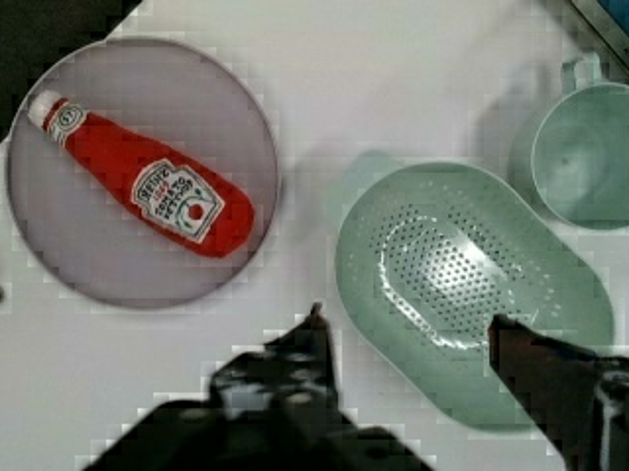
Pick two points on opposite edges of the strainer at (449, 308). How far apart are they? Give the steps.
Physical size ≈ 17.5 cm
Edges: (393, 365), (540, 217)
Apparent size = √((540 - 393)² + (365 - 217)²) = 209 px
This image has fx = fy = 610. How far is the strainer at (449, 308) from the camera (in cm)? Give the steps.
Distance = focal length · physical size / apparent size = 610 · 17.5 / 209 = 51.1 cm
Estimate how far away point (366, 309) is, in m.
0.528
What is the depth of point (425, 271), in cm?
54.5
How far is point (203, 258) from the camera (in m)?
0.560
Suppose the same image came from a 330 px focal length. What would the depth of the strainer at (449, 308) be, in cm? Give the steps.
Distance = focal length · physical size / apparent size = 330 · 17.5 / 209 = 27.6 cm
